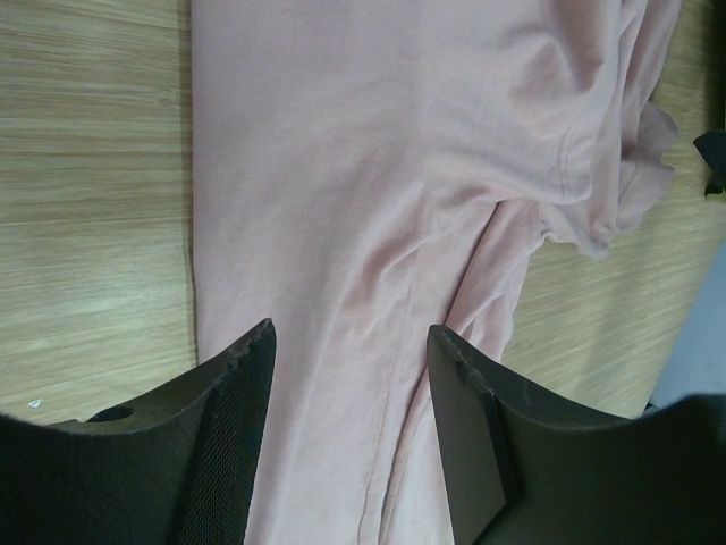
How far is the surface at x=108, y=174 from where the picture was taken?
around 15.9 centimetres

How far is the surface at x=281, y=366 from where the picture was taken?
around 22.7 centimetres

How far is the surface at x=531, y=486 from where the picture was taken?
around 6.4 centimetres

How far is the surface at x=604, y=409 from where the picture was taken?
around 58.0 centimetres

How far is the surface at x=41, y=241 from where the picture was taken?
around 15.5 centimetres

